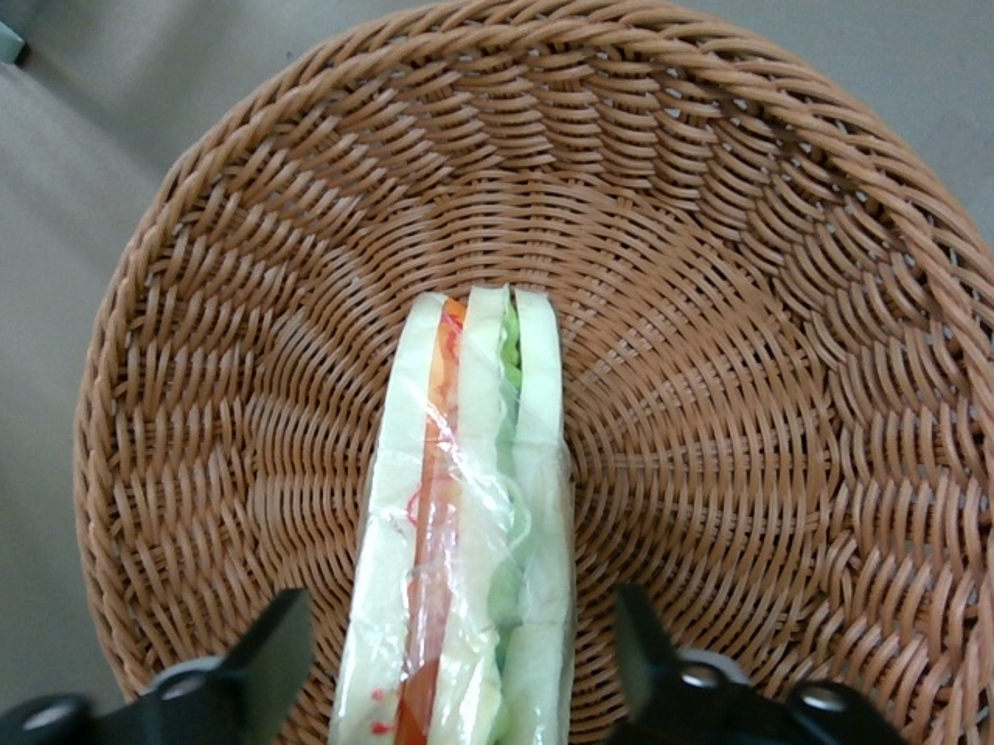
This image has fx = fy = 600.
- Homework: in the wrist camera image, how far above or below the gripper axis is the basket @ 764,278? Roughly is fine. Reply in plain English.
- That's 8 cm up, gripper frame.
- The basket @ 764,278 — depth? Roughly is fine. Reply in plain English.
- It's roughly 20 cm from the lens.
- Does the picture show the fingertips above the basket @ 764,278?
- No.
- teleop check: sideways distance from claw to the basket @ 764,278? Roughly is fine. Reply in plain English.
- About 10 cm right, I think.
